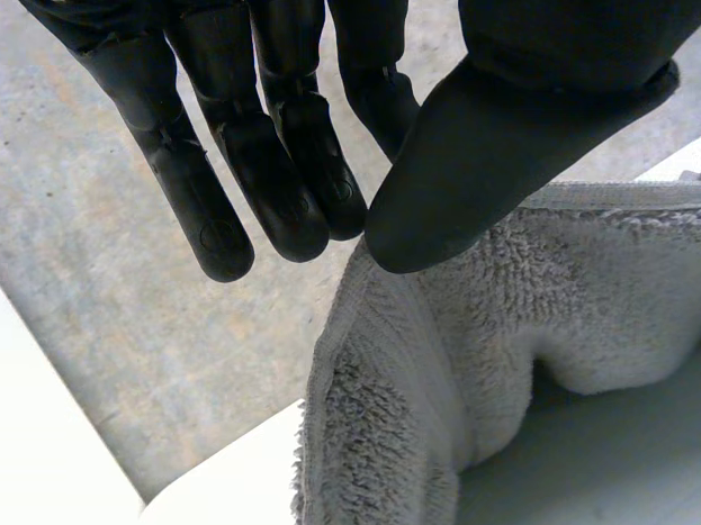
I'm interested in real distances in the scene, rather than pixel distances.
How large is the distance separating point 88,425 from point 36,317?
0.177 meters

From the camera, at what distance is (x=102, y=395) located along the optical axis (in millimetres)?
662

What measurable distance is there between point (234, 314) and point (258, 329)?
4.5 cm

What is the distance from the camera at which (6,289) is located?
25.17 inches

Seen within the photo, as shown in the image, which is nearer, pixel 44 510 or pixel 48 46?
pixel 44 510

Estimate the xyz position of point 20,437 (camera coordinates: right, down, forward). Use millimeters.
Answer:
(-385, 205, 509)

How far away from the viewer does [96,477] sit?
0.589 meters

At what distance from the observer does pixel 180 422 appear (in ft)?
2.239

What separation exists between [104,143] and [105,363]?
336mm

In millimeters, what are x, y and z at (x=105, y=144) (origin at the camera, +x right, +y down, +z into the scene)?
(-374, -180, 670)

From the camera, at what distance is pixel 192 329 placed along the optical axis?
69.0cm

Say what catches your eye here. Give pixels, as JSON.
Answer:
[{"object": "towel", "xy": [529, 319]}]

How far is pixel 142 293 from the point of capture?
2.219 ft

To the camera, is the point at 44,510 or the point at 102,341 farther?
the point at 102,341

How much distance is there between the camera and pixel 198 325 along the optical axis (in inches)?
27.22

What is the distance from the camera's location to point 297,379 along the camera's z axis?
0.717 metres

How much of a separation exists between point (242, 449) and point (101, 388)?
0.765 feet
